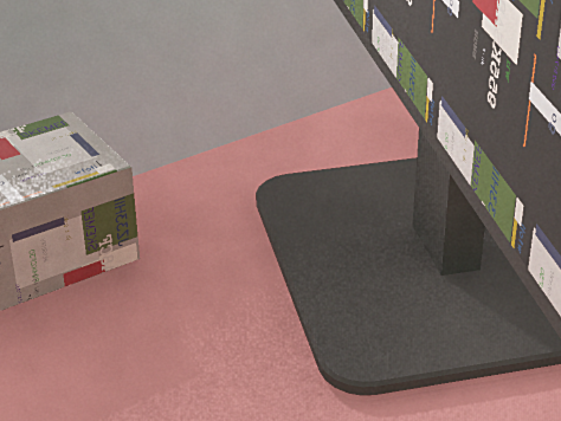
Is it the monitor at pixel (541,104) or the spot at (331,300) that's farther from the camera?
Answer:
The spot at (331,300).
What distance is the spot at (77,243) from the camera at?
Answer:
27.0 in.
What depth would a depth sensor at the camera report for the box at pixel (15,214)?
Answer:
25.6 in.
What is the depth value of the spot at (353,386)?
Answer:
24.0 in.
